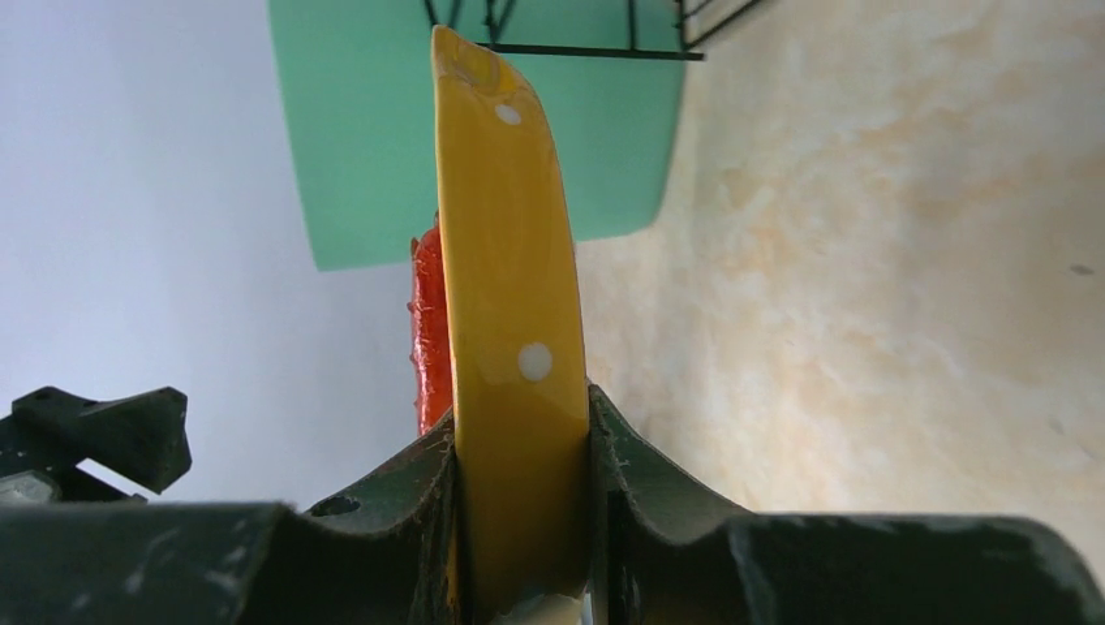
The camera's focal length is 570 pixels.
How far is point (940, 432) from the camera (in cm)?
22.5
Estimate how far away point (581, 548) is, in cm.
10.5
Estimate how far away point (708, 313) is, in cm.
39.3
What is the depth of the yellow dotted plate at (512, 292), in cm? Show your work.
Physical span ≈ 2.4 cm
Edges: (448, 323), (578, 314)
Span in pixels = sqrt((578 - 448)^2 + (323 - 314)^2) = 130 px
Depth = focal length * physical span / span in pixels = 570 * 2.4 / 130 = 10.5 cm
